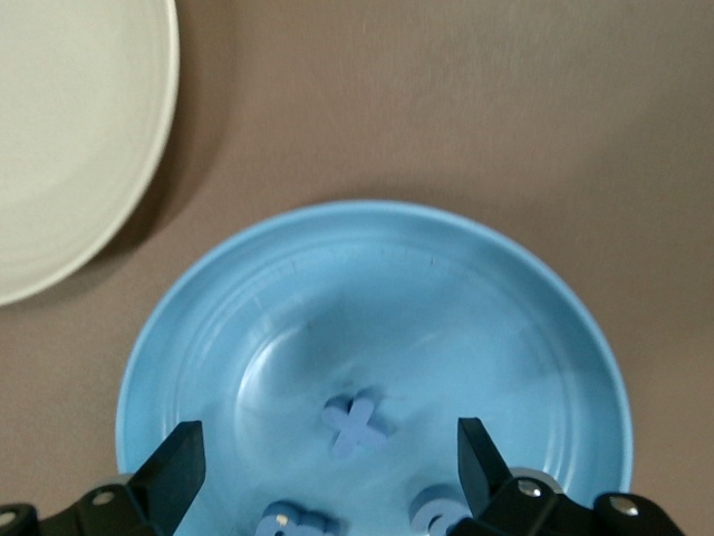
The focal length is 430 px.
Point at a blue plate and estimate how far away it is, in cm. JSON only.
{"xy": [403, 302], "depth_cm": 17.9}
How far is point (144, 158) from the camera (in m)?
0.156
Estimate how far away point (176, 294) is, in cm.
15.8
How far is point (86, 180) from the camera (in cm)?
17.7
